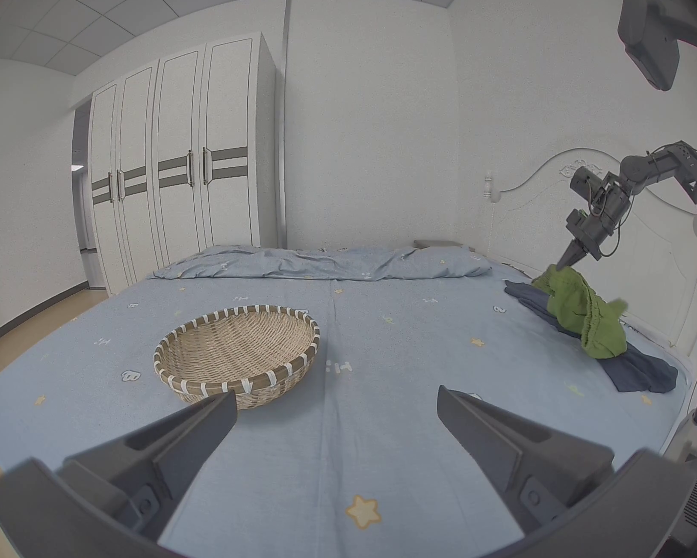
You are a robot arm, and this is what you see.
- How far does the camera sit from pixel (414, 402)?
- 31.4 cm
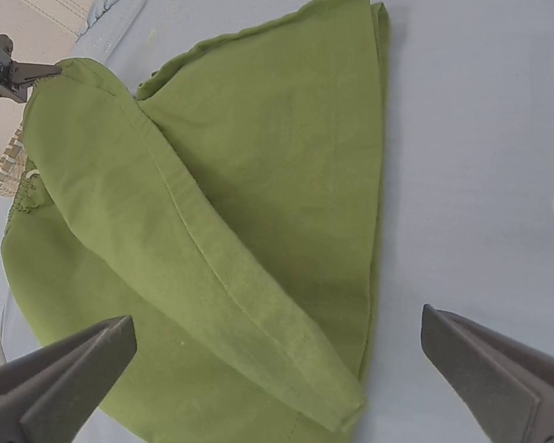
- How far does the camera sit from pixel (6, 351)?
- 37.8 cm
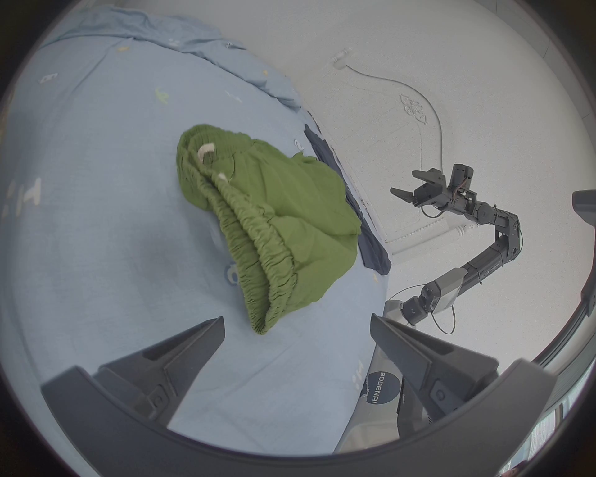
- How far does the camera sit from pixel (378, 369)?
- 24.9 cm
